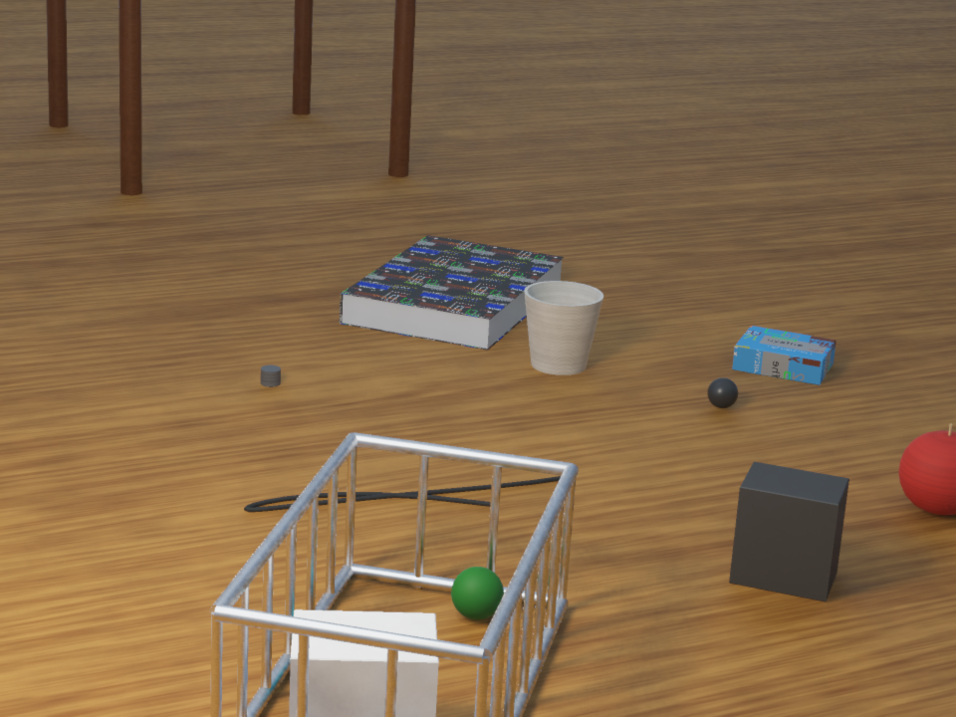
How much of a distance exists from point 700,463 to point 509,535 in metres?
0.248

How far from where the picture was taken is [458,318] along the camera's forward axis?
6.579 feet

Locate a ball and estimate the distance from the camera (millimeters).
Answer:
(477,593), 1418 millimeters

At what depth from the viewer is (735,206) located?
2596mm

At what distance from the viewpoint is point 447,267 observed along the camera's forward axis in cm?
214.9

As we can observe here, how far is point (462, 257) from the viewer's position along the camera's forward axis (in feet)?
7.178

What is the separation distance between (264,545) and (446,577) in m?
0.273

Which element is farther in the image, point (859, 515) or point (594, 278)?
point (594, 278)

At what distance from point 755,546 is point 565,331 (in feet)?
1.544

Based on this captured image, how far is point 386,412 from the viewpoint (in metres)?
1.822

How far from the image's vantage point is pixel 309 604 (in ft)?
4.562

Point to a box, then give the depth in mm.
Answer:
(784,355), 1961 mm

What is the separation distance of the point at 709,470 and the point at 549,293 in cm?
32.7

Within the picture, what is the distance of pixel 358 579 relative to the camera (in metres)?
1.492

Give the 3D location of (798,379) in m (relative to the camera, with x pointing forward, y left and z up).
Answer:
(1.964, -0.329, -0.022)

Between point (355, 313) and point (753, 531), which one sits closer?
point (753, 531)

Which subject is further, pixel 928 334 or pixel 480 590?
pixel 928 334

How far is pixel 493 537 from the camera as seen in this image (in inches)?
57.08

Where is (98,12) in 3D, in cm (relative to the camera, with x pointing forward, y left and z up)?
(367.5, 73.0, 66.5)
